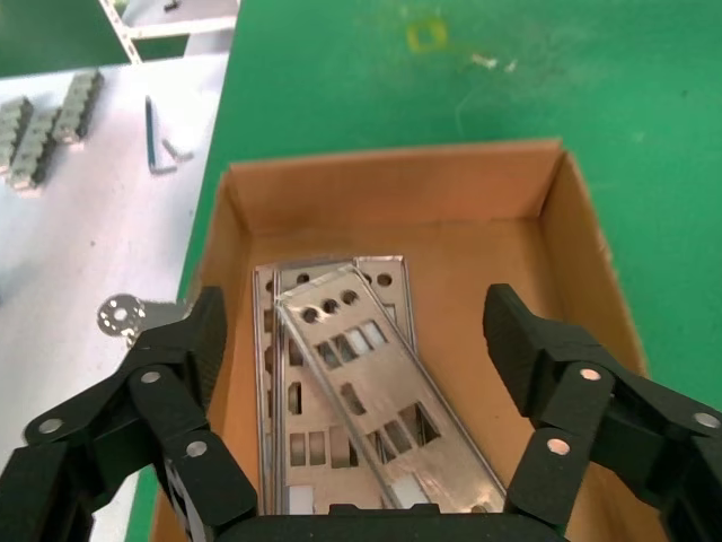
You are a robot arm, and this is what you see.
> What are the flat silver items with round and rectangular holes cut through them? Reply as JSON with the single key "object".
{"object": "metal plates"}
> is pixel (210, 512) behind pixel (175, 216) depth-wise
no
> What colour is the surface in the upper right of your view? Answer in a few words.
Green
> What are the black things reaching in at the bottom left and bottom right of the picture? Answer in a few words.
Your gripper's fingers
> In the actual world, the skewed plate at (371, 383) is how far from pixel (473, 286) (millimeters)?
86 mm
> Pixel (578, 288) from the box at (382, 192), distance (millimeters)?
112 mm
> When you look at this photo, can you tell me which of the two, the box at (382, 192) or the skewed plate at (371, 383), is positioned farther away from the camera that took it?
the box
